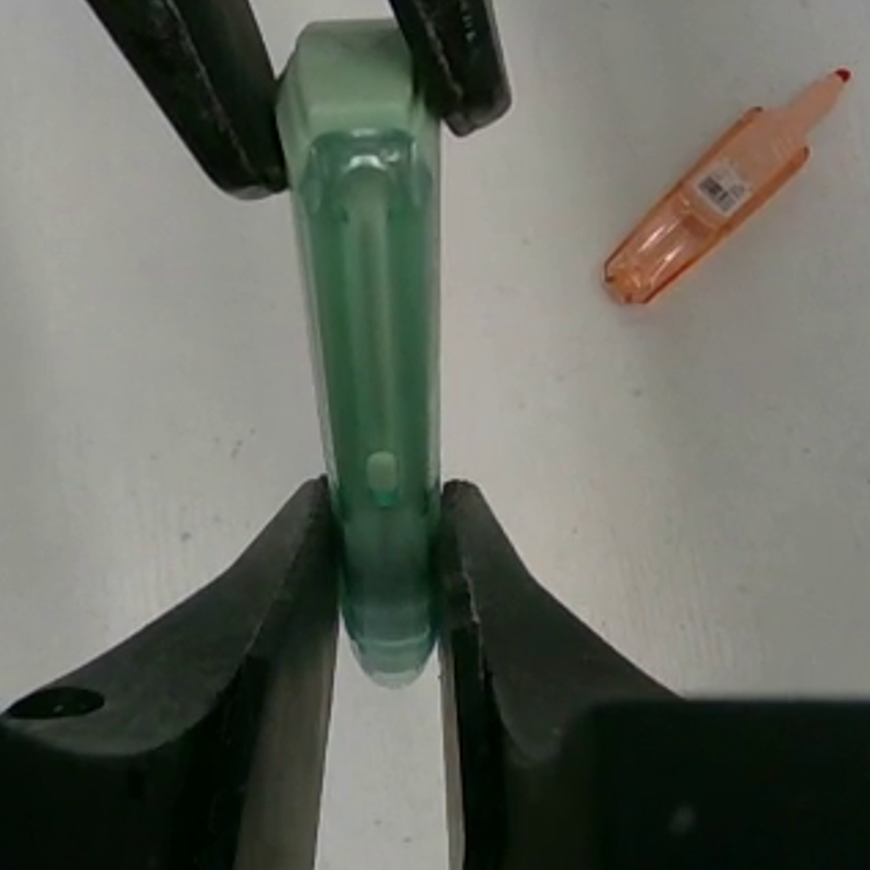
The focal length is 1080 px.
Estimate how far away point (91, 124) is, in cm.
39.2
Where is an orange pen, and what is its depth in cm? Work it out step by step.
Location: (756, 157)
Endpoints: (703, 155), (756, 207)
Span in the image = sqrt((756 - 703)^2 + (207 - 155)^2) = 74 px
Physical span: about 2.5 cm
Depth = focal length * physical span / span in the image = 1080 * 2.5 / 74 = 36.5 cm
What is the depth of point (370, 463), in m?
0.11
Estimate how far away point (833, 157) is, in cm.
37.6
